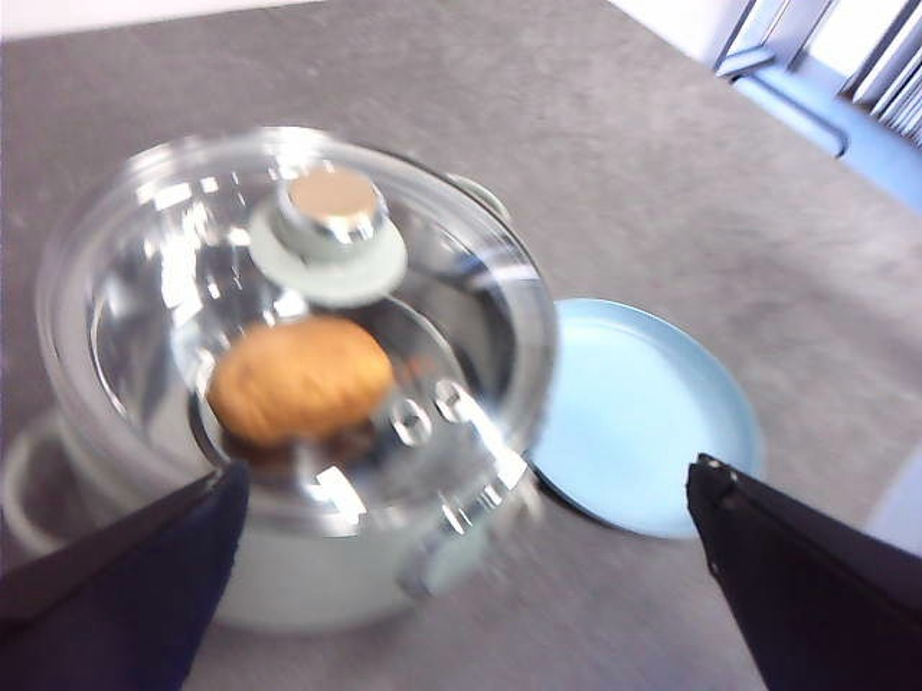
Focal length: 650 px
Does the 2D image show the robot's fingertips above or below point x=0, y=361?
below
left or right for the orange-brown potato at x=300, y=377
left
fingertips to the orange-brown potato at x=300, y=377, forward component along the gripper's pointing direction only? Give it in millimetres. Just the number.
191
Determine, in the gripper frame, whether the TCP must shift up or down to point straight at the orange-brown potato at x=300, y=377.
down
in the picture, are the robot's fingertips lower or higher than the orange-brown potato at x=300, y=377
lower
